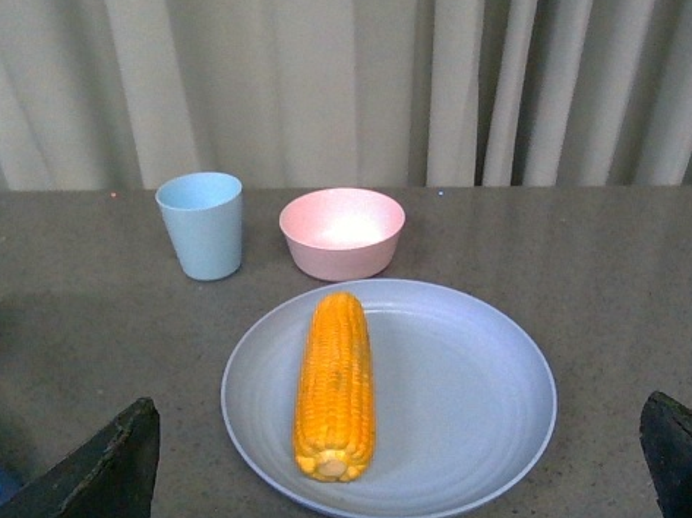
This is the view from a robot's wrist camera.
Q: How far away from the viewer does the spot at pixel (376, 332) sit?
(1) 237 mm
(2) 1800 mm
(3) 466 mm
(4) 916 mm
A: 3
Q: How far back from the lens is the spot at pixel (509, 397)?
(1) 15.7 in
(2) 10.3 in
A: 1
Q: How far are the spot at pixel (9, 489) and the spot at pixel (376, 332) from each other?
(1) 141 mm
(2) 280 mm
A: 2
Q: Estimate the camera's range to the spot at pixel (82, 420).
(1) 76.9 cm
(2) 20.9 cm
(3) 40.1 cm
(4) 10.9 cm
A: 3
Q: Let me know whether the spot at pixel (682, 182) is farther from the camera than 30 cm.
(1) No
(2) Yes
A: 2
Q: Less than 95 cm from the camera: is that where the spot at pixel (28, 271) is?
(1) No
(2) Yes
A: 2
